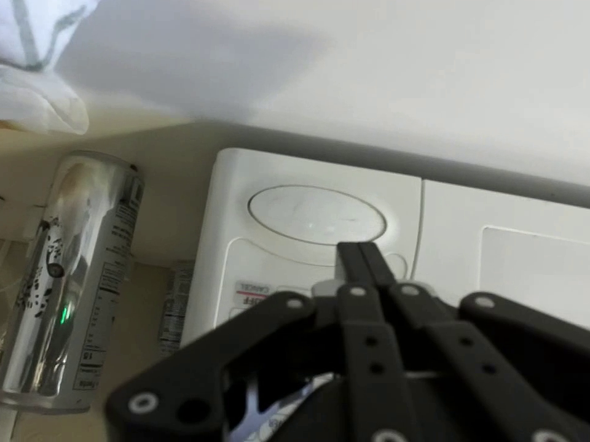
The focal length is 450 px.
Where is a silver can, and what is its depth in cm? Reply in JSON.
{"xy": [71, 283], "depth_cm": 24.8}
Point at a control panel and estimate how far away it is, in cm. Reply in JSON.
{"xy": [238, 258], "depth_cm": 19.3}
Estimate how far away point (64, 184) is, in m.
0.266
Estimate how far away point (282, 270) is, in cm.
19.6
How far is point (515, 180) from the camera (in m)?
0.237
